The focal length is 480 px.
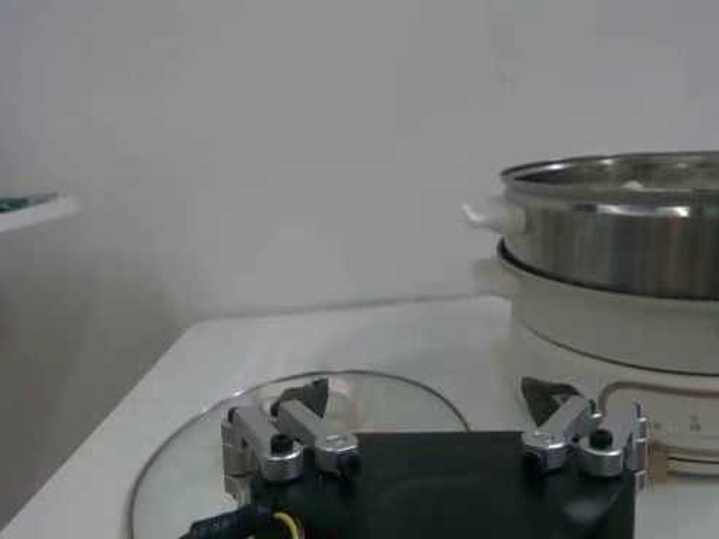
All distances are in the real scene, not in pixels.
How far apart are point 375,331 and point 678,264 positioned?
0.426 meters

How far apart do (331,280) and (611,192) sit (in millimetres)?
506

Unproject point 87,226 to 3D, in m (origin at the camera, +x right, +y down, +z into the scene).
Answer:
(-0.404, -0.064, 0.751)

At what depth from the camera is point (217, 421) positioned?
0.493 m

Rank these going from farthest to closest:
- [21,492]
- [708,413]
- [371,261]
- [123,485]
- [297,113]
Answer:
1. [21,492]
2. [371,261]
3. [297,113]
4. [123,485]
5. [708,413]

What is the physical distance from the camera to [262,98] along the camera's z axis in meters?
0.689

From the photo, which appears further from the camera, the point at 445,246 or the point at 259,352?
the point at 445,246

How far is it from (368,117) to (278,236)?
0.221 meters

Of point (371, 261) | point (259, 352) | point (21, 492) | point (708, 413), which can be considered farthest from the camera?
point (21, 492)

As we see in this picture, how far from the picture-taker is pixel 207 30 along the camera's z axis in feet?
2.189

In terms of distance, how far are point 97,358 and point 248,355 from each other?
33.3 cm

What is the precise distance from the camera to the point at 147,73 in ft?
2.253

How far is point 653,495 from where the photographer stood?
32.9 cm

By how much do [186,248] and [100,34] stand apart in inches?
12.05

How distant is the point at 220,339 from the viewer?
69.3 centimetres

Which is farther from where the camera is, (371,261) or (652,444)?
(371,261)

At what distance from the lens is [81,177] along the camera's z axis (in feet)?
2.401

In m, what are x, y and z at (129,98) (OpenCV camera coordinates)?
(-0.318, -0.237, 0.697)

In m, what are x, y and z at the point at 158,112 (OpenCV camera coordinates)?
(-0.280, -0.221, 0.701)

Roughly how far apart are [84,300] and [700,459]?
822mm

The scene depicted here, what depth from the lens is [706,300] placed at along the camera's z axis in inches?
11.36

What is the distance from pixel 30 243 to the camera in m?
0.763

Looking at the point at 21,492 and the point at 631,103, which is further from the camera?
the point at 21,492
